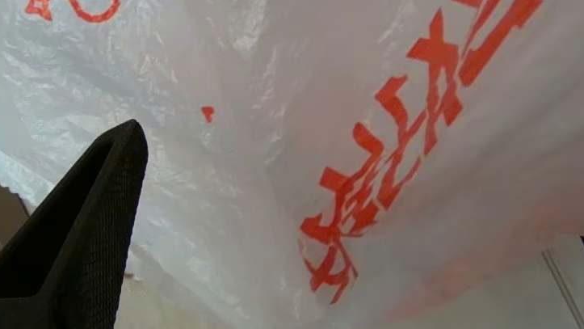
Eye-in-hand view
Prompt: How far off is point (x=258, y=275) from whoever took this picture?
(a) 0.169 metres
(b) 0.312 metres
Response: a

Prompt: What depth would a depth sensor at the camera report for point (x=440, y=322)?
(a) 0.219 metres
(b) 1.059 metres
(c) 0.626 metres
(d) 0.370 metres
Response: a

Prompt: depth of point (x=538, y=290)
(a) 0.656 metres
(b) 0.194 metres
(c) 0.437 metres
(d) 0.292 metres
Response: b

Prompt: Looking at this photo, what's the depth of point (x=479, y=308)?
(a) 0.134 metres
(b) 0.208 metres
(c) 0.324 metres
(d) 0.086 metres
Response: b

Prompt: Point (x=581, y=322) — depth?
(a) 0.190 metres
(b) 0.112 metres
(c) 0.065 metres
(d) 0.325 metres
Response: a

